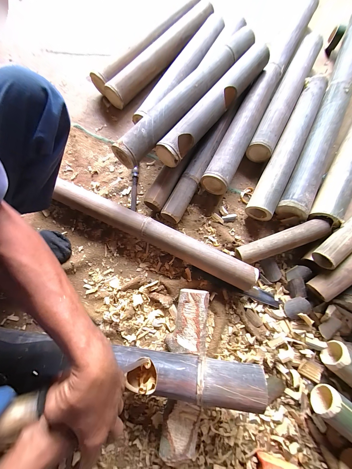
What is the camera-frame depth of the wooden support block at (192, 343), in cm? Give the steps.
Opposite edges: (189, 289), (175, 466)
Real size across the line of sight ~ 41.1 cm
Size in the image = sqrt((189 - 175)**2 + (466 - 289)**2) = 178 px
Focal length ~ 180 px
Distance = focal length * real size / size in the image = 180 * 41.1 / 178 = 41.6 cm
